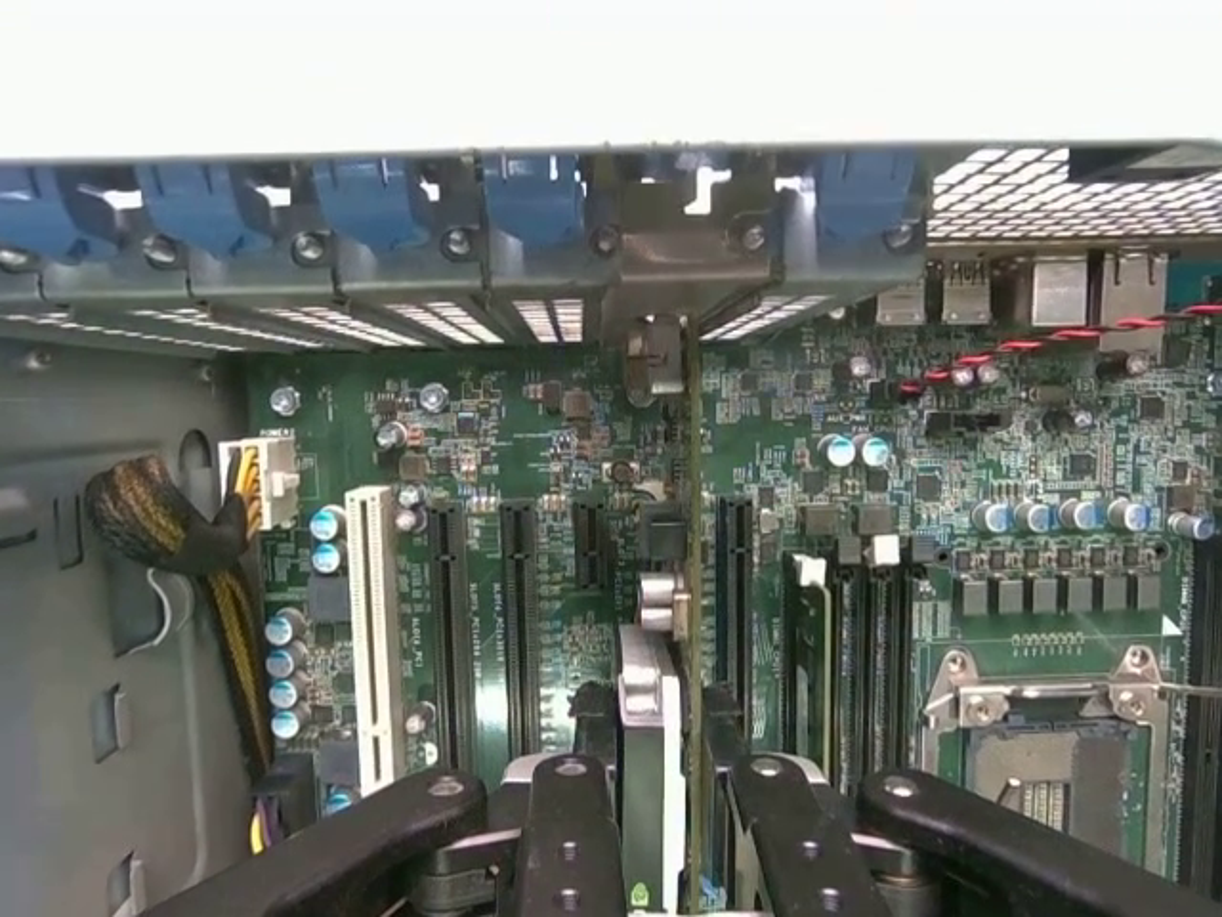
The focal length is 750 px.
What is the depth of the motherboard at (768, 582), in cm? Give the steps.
Real span ~ 27.5 cm
Edges: (265, 565), (1192, 597)
Span in the image = sqrt((1192 - 265)**2 + (597 - 565)**2) = 928 px
Depth = focal length * real span / span in the image = 750 * 27.5 / 928 = 22.2 cm
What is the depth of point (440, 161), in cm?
9.9
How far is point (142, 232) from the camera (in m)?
0.100
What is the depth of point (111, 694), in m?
0.160
